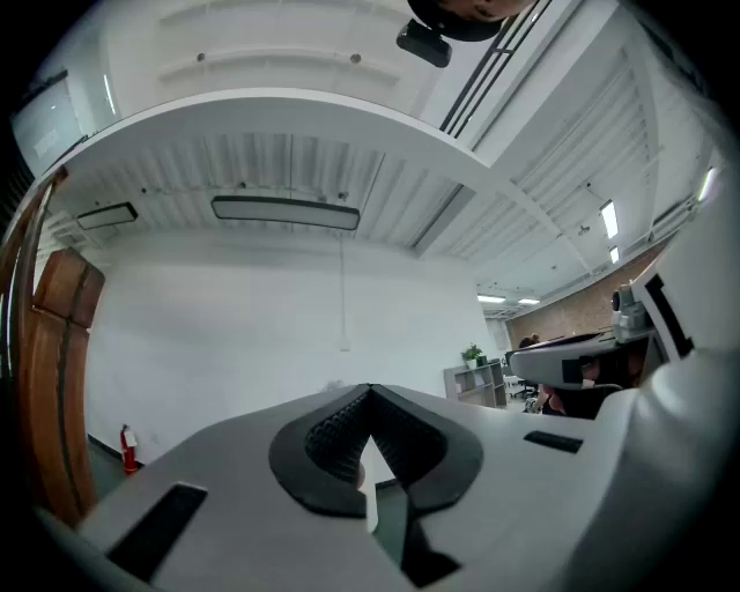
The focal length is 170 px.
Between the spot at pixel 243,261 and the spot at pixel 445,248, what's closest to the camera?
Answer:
The spot at pixel 243,261.
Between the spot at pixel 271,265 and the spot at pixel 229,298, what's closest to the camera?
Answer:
The spot at pixel 229,298.
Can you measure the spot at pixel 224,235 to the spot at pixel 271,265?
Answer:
73 centimetres.
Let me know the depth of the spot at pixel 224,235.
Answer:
156 centimetres.
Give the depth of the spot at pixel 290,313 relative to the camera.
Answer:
148 centimetres.
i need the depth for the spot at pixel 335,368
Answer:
142 centimetres.
